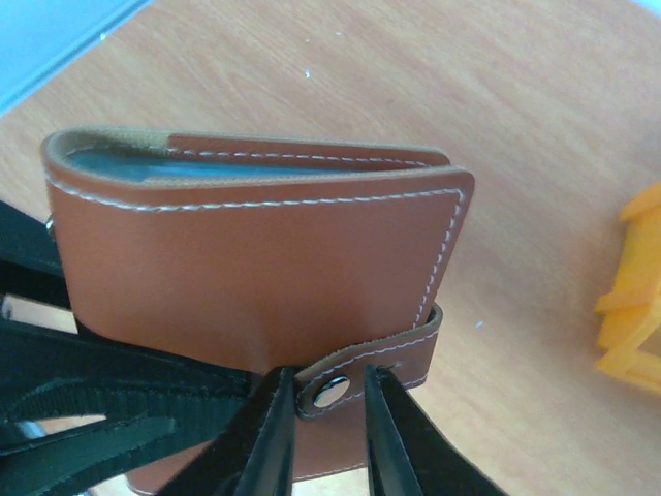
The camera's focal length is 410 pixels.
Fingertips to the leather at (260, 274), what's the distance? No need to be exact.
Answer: 0.04m
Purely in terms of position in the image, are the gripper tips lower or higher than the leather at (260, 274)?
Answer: lower
